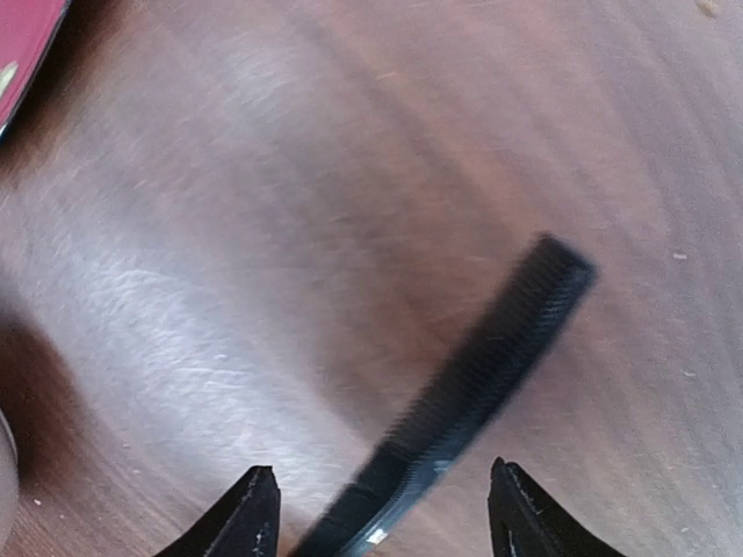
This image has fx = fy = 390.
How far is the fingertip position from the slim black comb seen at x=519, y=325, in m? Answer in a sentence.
Measured at the fingertips, my distance to the slim black comb seen at x=519, y=325 is 0.064 metres.
